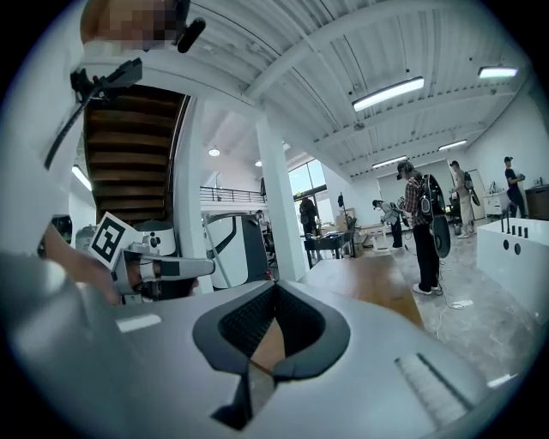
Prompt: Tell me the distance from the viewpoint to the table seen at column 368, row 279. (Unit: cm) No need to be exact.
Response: 56 centimeters

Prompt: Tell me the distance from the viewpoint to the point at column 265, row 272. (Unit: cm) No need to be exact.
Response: 150 centimeters

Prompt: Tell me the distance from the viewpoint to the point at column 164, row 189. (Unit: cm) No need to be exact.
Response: 167 centimeters

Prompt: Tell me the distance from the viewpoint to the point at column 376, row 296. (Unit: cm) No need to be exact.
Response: 40 centimeters

